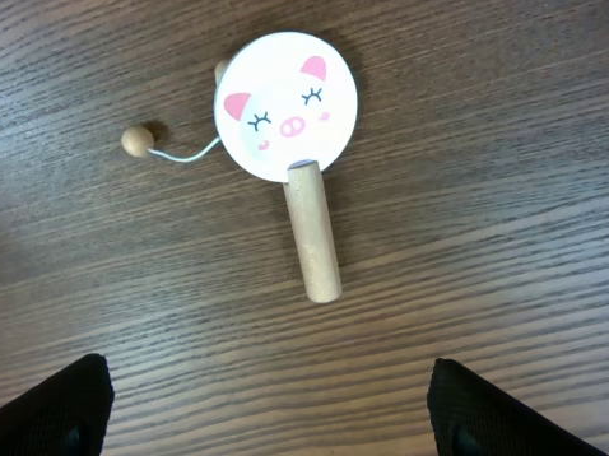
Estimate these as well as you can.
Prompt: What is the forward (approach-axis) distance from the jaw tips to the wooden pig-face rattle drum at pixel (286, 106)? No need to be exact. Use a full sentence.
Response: Along the tool axis, the wooden pig-face rattle drum at pixel (286, 106) sits beyond the tool tip by 7cm.

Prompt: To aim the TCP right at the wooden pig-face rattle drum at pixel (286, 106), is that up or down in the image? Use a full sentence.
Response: The gripper, to aim squarely at the wooden pig-face rattle drum at pixel (286, 106), must move in the image up.

